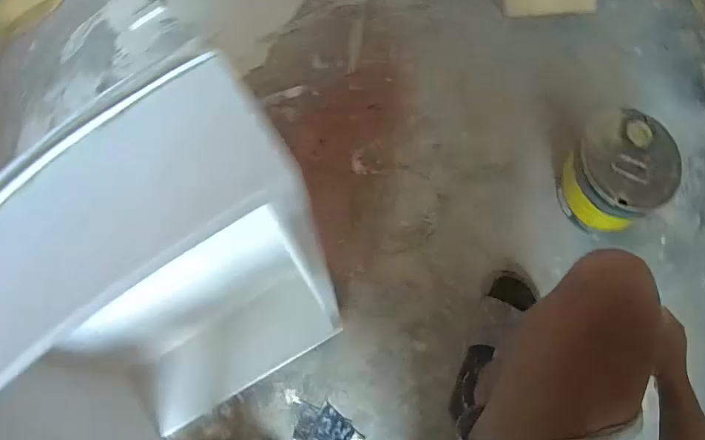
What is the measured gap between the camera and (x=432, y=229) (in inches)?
31.76

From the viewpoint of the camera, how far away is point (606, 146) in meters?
0.587

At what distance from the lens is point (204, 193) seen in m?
0.262

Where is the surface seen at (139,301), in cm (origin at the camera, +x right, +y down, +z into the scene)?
(-33.1, 11.3, 64.2)

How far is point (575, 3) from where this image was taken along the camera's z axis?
774 mm

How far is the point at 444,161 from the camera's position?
834 mm

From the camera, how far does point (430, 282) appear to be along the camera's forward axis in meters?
0.784

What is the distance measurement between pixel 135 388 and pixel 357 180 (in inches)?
21.29

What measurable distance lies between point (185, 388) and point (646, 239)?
878 millimetres

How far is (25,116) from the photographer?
3.848 feet

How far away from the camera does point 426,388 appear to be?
745mm

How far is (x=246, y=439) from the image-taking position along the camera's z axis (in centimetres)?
80.0

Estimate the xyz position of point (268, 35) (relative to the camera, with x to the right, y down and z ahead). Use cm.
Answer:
(-19.2, -43.6, 98.3)

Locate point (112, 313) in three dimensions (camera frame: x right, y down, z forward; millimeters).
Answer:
(-359, 122, 600)
